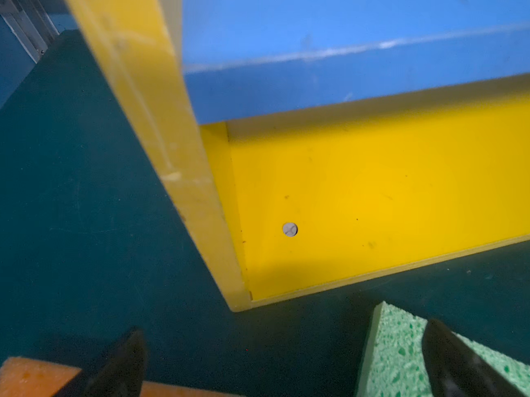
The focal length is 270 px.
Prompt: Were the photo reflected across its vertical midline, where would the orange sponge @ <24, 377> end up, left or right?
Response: right

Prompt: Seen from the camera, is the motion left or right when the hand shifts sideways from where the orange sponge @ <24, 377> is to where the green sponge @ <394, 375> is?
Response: right

